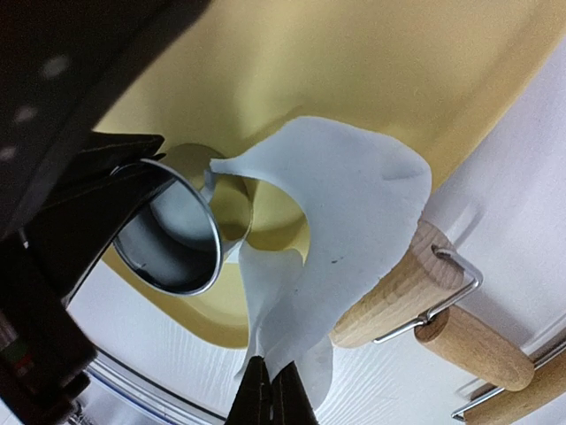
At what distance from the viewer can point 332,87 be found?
0.343 feet

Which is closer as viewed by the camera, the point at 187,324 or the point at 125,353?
the point at 187,324

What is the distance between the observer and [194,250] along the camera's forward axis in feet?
0.446

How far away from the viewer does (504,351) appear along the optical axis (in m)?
0.111

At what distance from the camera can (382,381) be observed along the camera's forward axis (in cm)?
17.1

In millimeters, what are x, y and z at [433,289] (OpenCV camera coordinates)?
(51, 25, 88)

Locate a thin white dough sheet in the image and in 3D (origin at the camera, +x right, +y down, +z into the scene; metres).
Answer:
(354, 212), at (0.024, 0.000, 0.091)

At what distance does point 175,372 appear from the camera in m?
0.244

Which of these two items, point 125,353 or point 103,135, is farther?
point 125,353

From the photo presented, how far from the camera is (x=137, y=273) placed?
0.409 feet

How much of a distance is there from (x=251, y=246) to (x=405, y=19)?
0.385 feet

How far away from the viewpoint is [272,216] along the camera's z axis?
13.6 cm

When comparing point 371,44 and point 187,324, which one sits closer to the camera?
point 371,44

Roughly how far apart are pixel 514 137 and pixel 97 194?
0.489 ft

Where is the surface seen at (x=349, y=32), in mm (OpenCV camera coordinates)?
(26, -64, 93)

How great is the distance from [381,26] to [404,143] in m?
0.044

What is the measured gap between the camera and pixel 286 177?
11.0 cm

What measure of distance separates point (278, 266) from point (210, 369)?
147 mm
